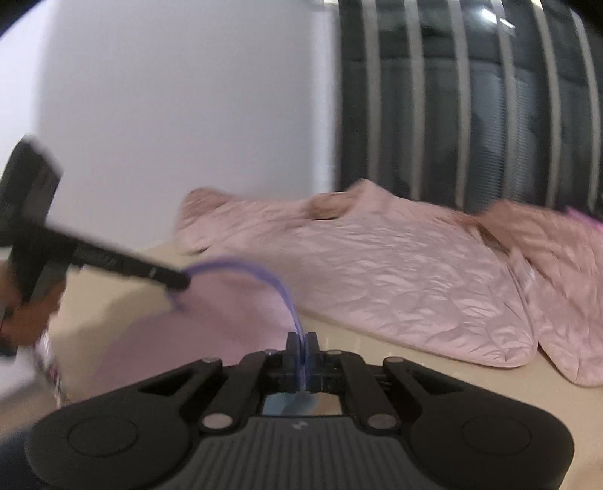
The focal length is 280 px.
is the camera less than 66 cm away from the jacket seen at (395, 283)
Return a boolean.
True
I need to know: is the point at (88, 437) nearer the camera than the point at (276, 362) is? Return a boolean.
True
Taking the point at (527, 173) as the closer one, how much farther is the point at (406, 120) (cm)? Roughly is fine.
15
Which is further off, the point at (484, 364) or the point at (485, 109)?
point at (485, 109)
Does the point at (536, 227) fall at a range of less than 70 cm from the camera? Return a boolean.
True
